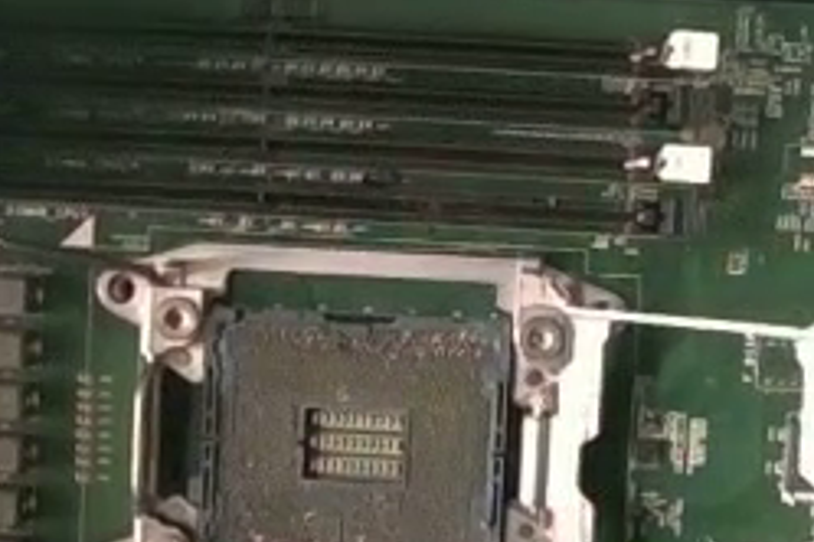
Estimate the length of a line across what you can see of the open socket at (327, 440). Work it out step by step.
Actual size ≈ 8.7 cm
Edges: (136, 434), (584, 449)
Size in pixels = √((584 - 136)² + (449 - 434)²) = 448 px
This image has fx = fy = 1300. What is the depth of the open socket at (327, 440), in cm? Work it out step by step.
Depth = focal length · actual size / size in pixels = 1300 · 8.7 / 448 = 25.2 cm
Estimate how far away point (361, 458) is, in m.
0.252
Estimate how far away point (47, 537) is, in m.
0.257
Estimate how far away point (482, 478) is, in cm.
25.1
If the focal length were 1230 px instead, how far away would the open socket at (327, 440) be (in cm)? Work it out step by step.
Depth = focal length · actual size / size in pixels = 1230 · 8.7 / 448 = 23.9 cm
